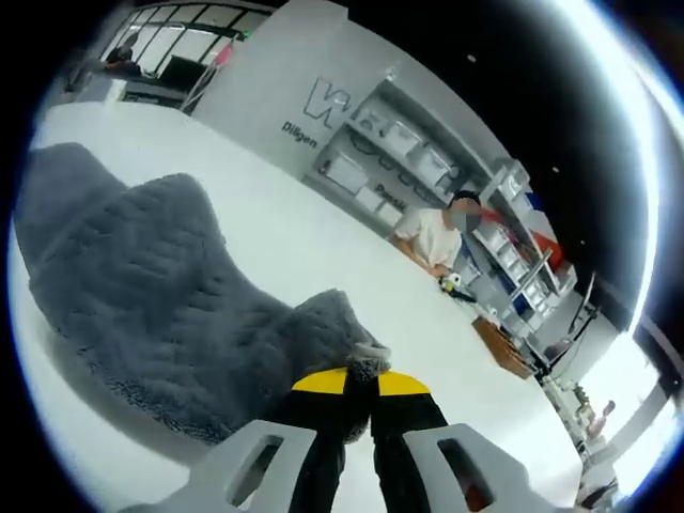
The point at (414, 182) — depth? In inches, please. Digits only.
98.3
I need to know: is the point at (513, 177) over 200 inches from the camera?
No
Is the point at (270, 266) nearer than 30 inches to the camera or not?
Yes
Estimate the distance from the camera to the point at (488, 376). In inches, please. Digits only.
18.2
How much depth separates the point at (274, 222) from the point at (207, 99)? In inches, please. Digits only.
50.6
